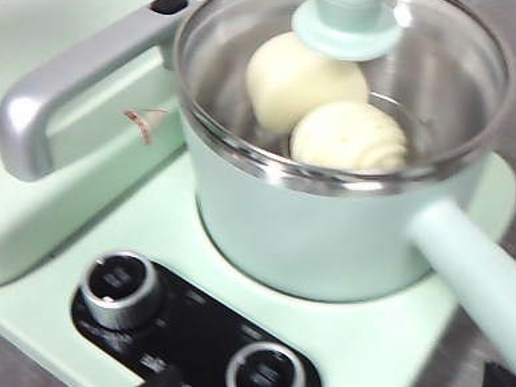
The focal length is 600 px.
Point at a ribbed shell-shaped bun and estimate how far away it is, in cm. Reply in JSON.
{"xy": [351, 139], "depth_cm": 28.5}
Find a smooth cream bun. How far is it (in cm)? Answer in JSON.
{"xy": [291, 76], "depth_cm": 30.8}
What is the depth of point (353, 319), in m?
0.299
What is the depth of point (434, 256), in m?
0.257
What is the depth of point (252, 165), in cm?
24.2
